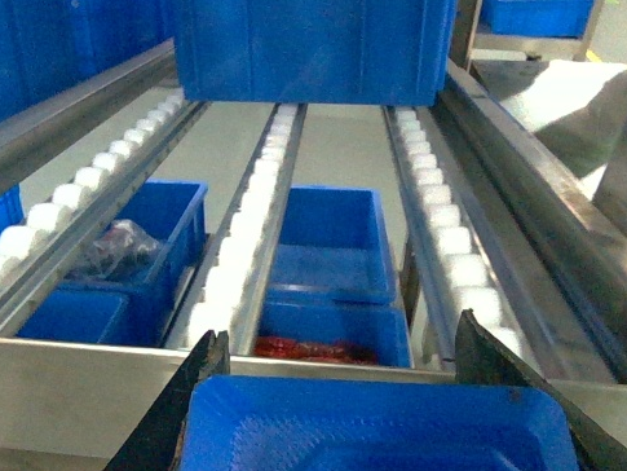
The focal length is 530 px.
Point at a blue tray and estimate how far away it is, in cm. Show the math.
Location: (286, 452)
Endpoints: (184, 452), (573, 452)
Size in the image = 573 − 184 = 389 px
Real size ≈ 4.5 cm
Depth = focal length × real size ÷ size in the image = 530 × 4.5 ÷ 389 = 6.1 cm
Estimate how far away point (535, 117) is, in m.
0.70
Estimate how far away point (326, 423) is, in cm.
6.1
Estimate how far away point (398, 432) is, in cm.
6.1
